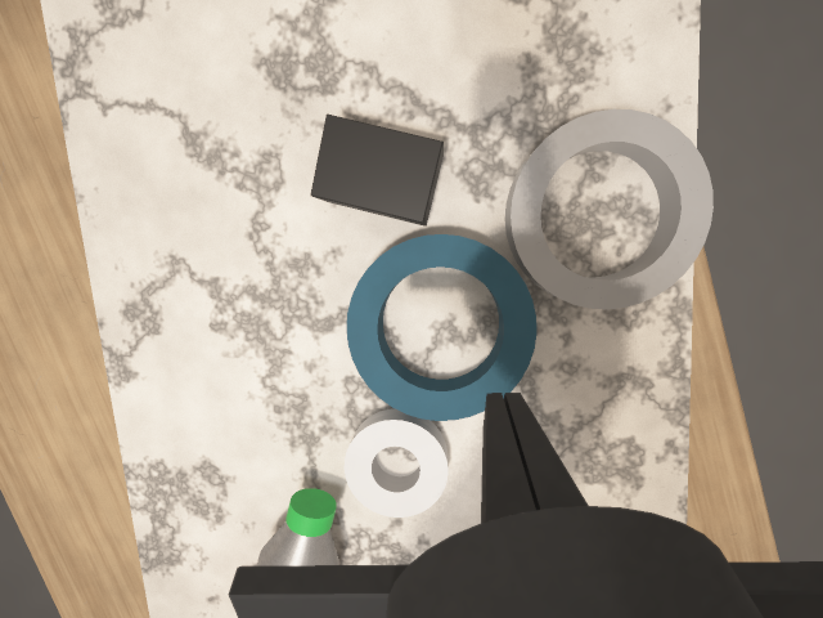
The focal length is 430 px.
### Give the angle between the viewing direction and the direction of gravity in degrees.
10

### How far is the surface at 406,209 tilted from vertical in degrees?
90

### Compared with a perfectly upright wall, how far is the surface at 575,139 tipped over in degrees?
90

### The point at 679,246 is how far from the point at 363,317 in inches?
7

